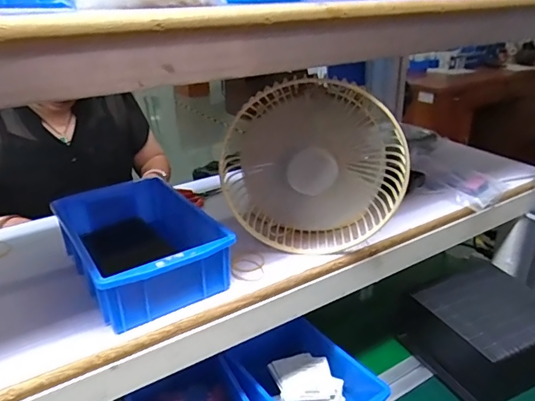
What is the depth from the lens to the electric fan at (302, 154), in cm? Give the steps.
Opposite edges: (218, 165), (410, 165)
True size parallel to the image plane ≈ 22.0 cm
Size in pixels = 410 - 218 = 192 px
Focal length ≈ 450 px
Distance = focal length · true size / size in pixels = 450 · 22.0 / 192 = 51.6 cm
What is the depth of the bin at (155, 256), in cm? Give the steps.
Opposite edges: (90, 291), (233, 232)
True size parallel to the image plane ≈ 16.7 cm
Size in pixels = √((233 - 90)² + (291 - 232)²) = 155 px
Distance = focal length · true size / size in pixels = 450 · 16.7 / 155 = 48.5 cm
